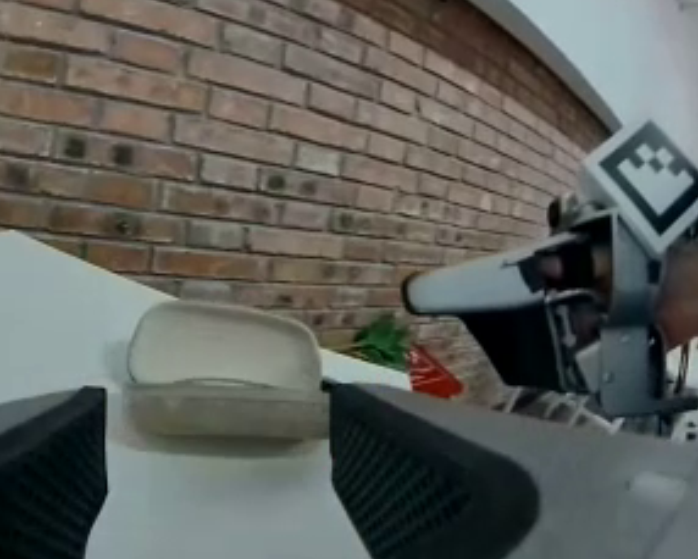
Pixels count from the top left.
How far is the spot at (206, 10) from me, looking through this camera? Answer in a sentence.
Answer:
Relative to the camera, the spot at (206, 10) sits at a depth of 48 cm.
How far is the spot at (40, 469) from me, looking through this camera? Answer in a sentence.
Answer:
Relative to the camera, the spot at (40, 469) sits at a depth of 5 cm.
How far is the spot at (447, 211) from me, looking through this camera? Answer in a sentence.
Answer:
Relative to the camera, the spot at (447, 211) sits at a depth of 103 cm.
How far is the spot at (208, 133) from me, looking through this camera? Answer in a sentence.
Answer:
Relative to the camera, the spot at (208, 133) sits at a depth of 56 cm.
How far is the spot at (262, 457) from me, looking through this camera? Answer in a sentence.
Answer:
Relative to the camera, the spot at (262, 457) sits at a depth of 26 cm.
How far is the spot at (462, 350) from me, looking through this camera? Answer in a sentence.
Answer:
Relative to the camera, the spot at (462, 350) sits at a depth of 136 cm.
